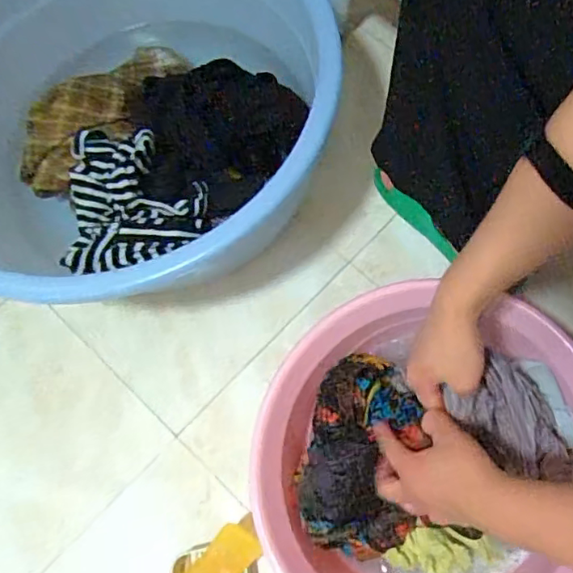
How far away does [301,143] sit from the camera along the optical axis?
1.912 feet

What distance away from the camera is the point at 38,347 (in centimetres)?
78.0

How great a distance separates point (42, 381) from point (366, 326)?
1.348ft

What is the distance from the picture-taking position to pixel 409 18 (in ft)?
1.676

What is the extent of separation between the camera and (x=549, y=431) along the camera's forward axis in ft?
1.622

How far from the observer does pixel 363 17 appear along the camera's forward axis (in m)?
0.851

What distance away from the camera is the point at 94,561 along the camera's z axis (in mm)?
697

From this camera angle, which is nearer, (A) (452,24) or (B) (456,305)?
(B) (456,305)

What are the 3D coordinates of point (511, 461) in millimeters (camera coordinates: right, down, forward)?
(219, 169, 502)

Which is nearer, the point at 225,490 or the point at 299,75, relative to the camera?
the point at 225,490

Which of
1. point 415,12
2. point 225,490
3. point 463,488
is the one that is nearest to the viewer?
point 463,488

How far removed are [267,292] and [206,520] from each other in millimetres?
282

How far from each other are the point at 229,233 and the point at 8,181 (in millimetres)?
409

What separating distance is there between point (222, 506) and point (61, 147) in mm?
479

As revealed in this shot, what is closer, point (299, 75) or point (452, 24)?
point (452, 24)

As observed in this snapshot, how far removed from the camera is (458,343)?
439 mm

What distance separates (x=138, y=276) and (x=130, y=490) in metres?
0.285

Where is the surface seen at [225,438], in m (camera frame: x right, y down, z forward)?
(-0.061, 0.185, 0.723)

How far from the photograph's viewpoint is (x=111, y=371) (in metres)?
0.755

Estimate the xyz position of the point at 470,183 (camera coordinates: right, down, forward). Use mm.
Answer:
(230, -127, 648)

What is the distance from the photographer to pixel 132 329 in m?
0.763

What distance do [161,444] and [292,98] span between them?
463 millimetres

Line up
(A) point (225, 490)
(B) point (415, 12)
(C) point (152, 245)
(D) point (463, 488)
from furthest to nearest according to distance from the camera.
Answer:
(A) point (225, 490)
(C) point (152, 245)
(B) point (415, 12)
(D) point (463, 488)
